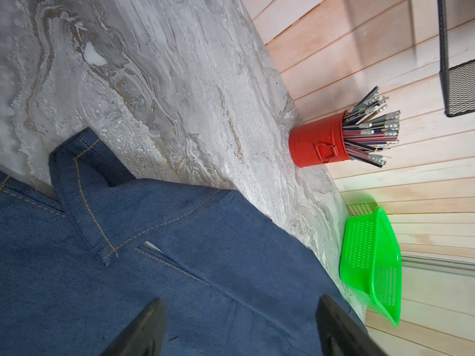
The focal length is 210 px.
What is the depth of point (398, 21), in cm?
34.4
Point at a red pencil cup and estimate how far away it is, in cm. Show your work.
Pixel: (317, 144)
Opposite edges: (288, 145), (342, 136)
Size in pixels = sqrt((342 - 288)^2 + (145 - 136)^2) = 55 px
Actual size ≈ 11.1 cm
Depth = focal length * actual size / size in pixels = 210 * 11.1 / 55 = 42.4 cm
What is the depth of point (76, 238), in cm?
19.3
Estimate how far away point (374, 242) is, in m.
0.56
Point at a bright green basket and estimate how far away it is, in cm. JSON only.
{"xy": [370, 258], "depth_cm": 55.1}
